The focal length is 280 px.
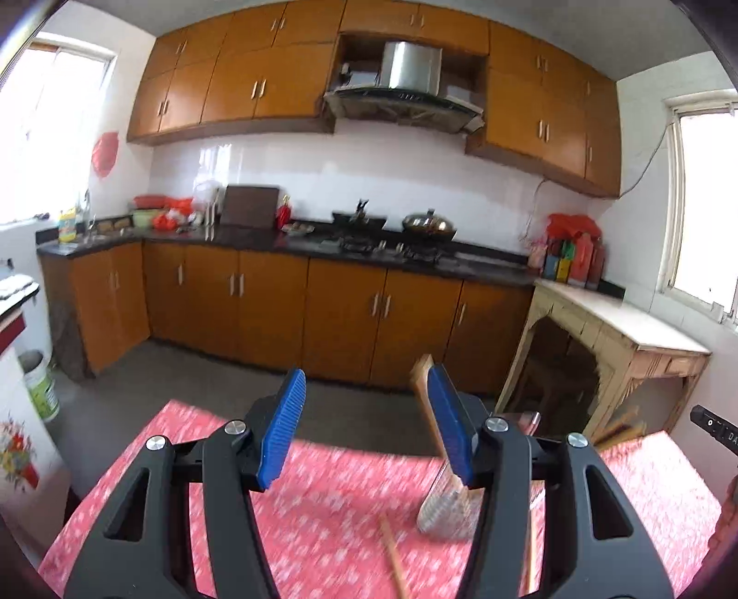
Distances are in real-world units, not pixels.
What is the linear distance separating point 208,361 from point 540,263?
2.250 metres

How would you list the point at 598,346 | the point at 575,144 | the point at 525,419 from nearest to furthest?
the point at 525,419 < the point at 598,346 < the point at 575,144

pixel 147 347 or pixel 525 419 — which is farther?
pixel 147 347

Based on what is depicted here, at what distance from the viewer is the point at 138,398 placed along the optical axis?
1005 mm

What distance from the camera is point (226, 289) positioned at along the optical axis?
1379 millimetres

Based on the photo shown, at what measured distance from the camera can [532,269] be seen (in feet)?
5.691

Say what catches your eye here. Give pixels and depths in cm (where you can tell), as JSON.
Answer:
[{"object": "blurry wooden-handled metal utensil", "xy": [424, 388]}, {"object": "red floral tablecloth", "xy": [322, 507], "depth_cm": 29.4}]

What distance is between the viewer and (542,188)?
165.1 centimetres

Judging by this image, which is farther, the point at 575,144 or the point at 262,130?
the point at 262,130

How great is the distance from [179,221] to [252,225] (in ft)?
1.885

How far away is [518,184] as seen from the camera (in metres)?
1.660

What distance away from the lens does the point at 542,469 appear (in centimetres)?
6.3

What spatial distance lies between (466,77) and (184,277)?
87.52 inches

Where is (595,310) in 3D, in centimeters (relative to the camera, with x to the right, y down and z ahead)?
(85.4, 4.0, 81.9)

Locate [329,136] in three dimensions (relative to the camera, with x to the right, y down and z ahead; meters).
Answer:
(-0.258, -1.072, 1.638)

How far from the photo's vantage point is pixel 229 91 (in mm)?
1216

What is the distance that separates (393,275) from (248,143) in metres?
1.421

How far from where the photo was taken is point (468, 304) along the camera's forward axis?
135.0 cm
